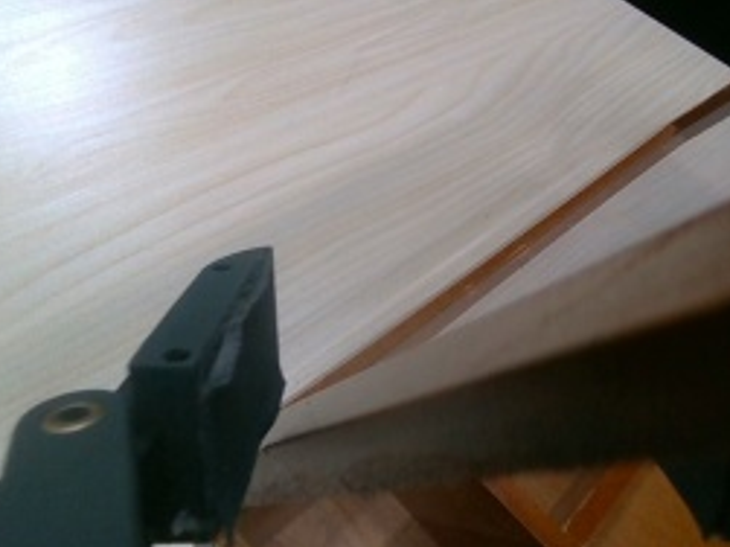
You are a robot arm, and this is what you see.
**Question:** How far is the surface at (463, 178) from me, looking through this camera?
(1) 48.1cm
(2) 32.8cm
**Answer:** 2

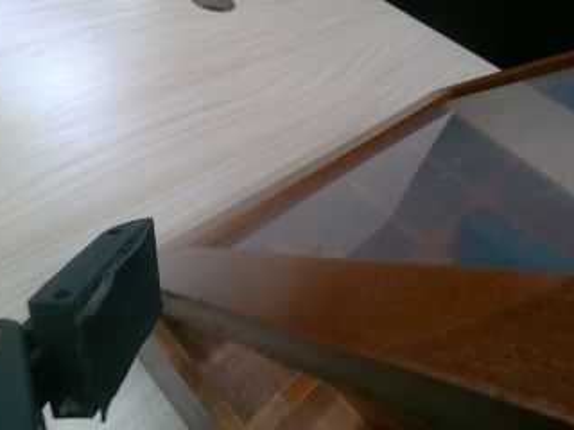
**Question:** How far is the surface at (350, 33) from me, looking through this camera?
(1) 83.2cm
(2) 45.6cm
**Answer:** 2

